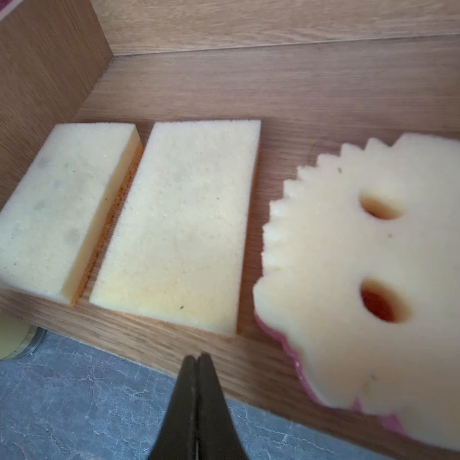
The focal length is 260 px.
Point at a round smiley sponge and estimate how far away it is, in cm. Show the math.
Position in the image: (411, 286)
Opposite edges: (409, 133), (409, 436)
Apparent size = 436 - 133 = 303 px
True size ~ 10.1 cm
Depth = focal length * true size / apparent size = 260 * 10.1 / 303 = 8.7 cm
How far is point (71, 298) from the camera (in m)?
0.137
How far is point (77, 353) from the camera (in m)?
0.465
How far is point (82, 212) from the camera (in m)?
0.151
